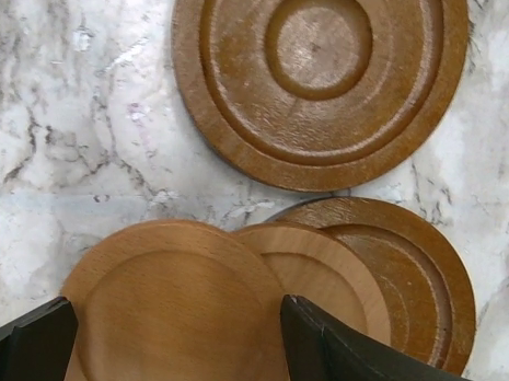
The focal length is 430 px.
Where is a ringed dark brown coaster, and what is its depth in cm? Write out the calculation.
Location: (314, 85)
Endpoints: (180, 88), (455, 88)
Span in pixels = 455 − 180 = 275 px
True span ≈ 10.3 cm
Depth = focal length × true span ÷ span in pixels = 430 × 10.3 ÷ 275 = 16.1 cm
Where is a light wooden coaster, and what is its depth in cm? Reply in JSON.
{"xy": [177, 368], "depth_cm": 15.5}
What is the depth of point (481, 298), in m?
0.18
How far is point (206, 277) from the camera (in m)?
0.15
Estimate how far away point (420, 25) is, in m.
0.16
